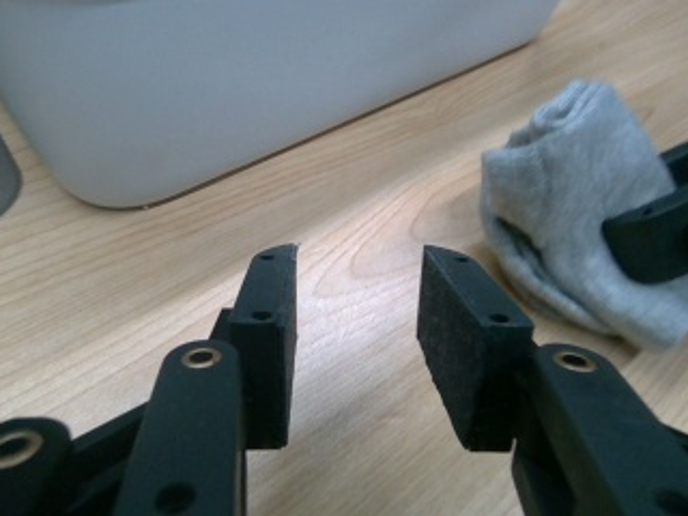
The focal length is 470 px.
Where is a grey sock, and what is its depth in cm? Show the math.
Location: (577, 170)
Edge pixels: (528, 125), (664, 350)
Apparent size = √((664 - 528)² + (350 - 125)²) = 263 px
Actual size ≈ 7.6 cm
Depth = focal length · actual size / apparent size = 470 · 7.6 / 263 = 13.6 cm
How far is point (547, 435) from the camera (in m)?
0.062
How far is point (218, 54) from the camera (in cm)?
14.4
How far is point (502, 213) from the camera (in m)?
0.146
